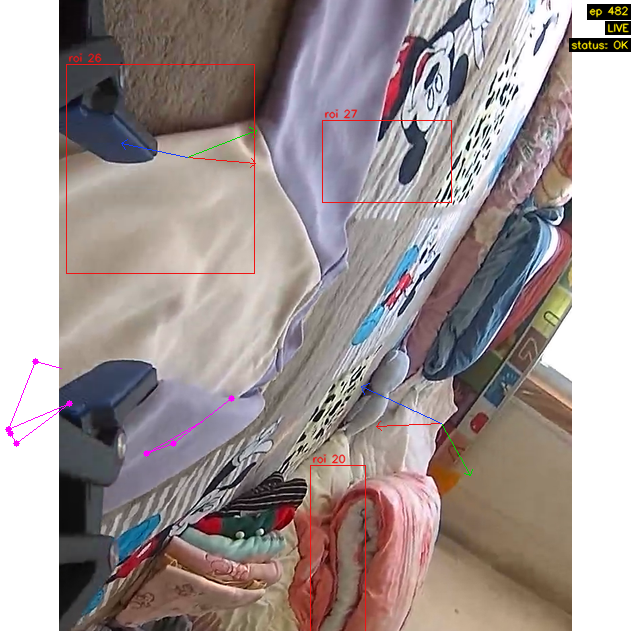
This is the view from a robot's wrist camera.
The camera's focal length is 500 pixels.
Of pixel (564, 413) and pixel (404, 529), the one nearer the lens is pixel (404, 529).
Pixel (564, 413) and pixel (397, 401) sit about 783 millimetres from each other.
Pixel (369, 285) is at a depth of 625 millimetres.
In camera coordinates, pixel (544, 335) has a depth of 1675 millimetres.
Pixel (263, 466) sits 792 millimetres from the camera.
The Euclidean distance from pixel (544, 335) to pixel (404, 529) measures 944 millimetres.
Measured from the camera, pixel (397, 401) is 1455 millimetres away.
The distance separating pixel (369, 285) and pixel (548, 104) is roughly 846 millimetres.
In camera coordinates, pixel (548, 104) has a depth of 1085 millimetres.
